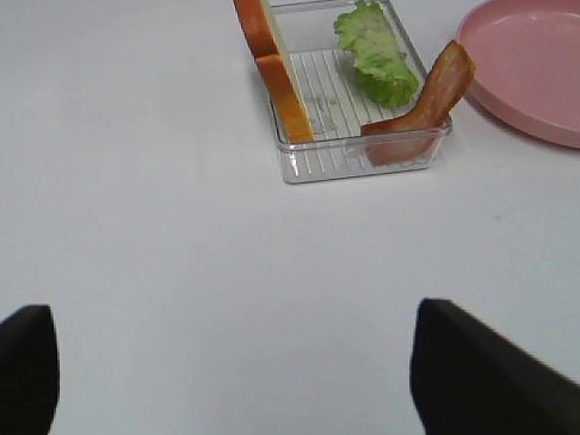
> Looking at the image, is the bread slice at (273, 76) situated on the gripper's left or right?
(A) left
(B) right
B
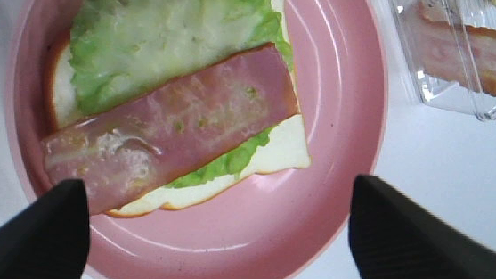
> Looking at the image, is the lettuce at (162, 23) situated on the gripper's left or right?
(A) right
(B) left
B
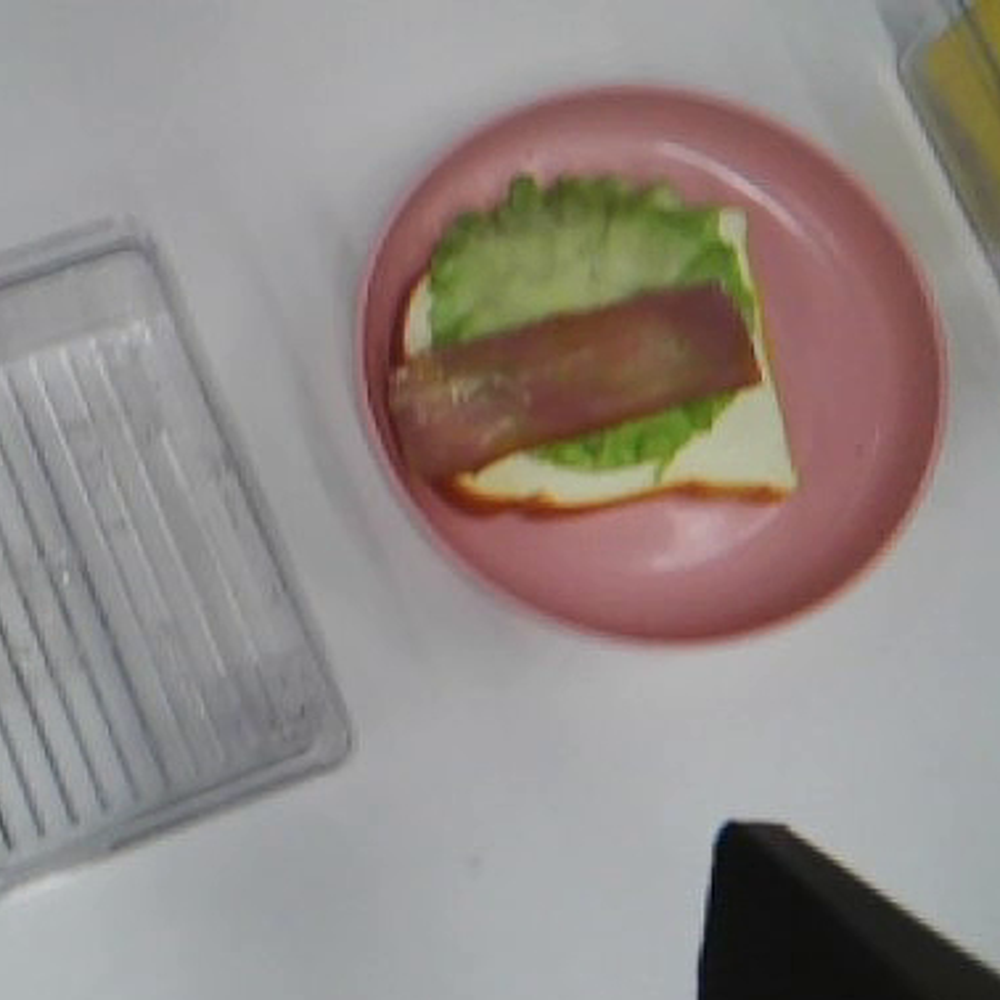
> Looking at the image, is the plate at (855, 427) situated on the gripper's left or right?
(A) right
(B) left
A
